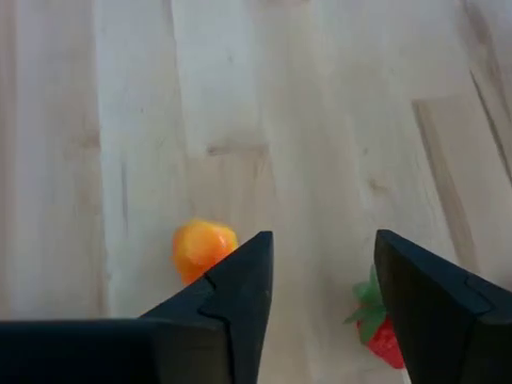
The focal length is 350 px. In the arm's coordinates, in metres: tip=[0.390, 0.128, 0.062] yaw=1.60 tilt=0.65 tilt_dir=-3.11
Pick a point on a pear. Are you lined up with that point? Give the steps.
Pear: at (203, 248)
Going straight down, the gripper lands at: (320, 266)
Gap right in the picture: about -0.052 m
Gap up in the picture: about 0.006 m
Picture right, in the arm's axes = (cos(yaw), sin(yaw)) = (cos(1.60), sin(1.60)) = (-0.029, 1.000)
Picture up, in the arm's axes = (-sin(yaw), cos(yaw)) = (-1.000, -0.029)
Move = gap right * picture right + gap up * picture up = -0.052 * (-0.029, 1.000) + 0.006 * (-1.000, -0.029) = (-0.004, -0.052) m
Goal = tip + move = (0.390, 0.128) + (-0.004, -0.052) = (0.386, 0.076) m
Length of the move = sqrt((-0.004)^2 + (-0.052)^2) = 0.052 m
Lined up (within 0.02 m)? 0.052 >= 0.02, so no
